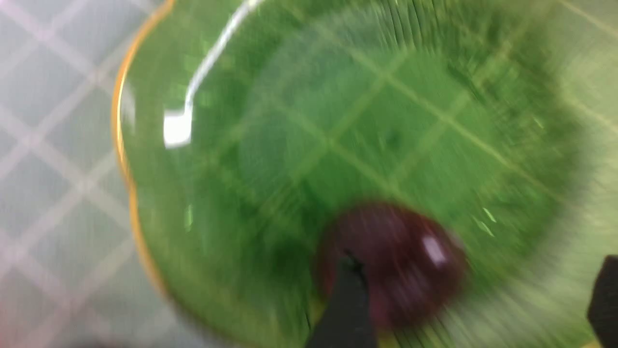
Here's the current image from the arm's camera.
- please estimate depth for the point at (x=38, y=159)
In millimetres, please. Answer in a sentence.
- From the viewpoint of this photo, the point at (x=38, y=159) is 235mm away.
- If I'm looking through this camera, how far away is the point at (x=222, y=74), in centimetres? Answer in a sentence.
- The range from the camera to the point at (x=222, y=74) is 21.9cm.
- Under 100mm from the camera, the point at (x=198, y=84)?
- Nope
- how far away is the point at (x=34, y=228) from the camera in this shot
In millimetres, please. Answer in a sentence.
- The z-distance from the camera to the point at (x=34, y=228) is 226mm.
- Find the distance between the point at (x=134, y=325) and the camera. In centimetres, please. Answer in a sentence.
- From the lens, the point at (x=134, y=325) is about 20.7cm away.
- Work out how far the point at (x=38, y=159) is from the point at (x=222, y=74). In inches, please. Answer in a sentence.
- The real-world distance between the point at (x=38, y=159) and the point at (x=222, y=74) is approximately 4.4in.
